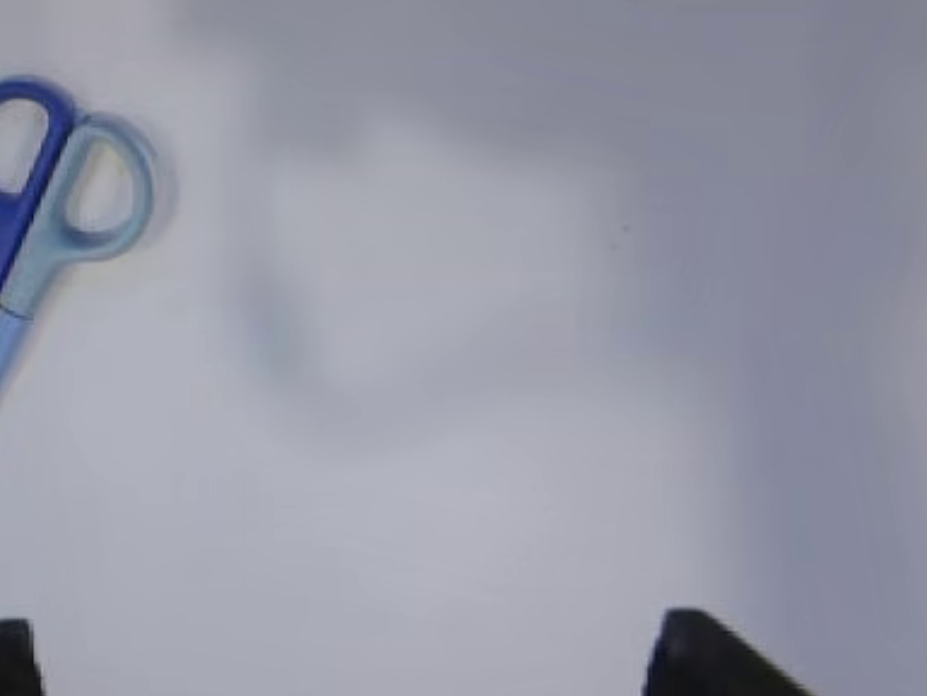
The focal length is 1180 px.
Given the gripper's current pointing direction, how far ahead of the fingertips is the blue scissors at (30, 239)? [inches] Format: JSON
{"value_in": 7.4}

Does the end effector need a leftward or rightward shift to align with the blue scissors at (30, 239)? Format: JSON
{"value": "left"}

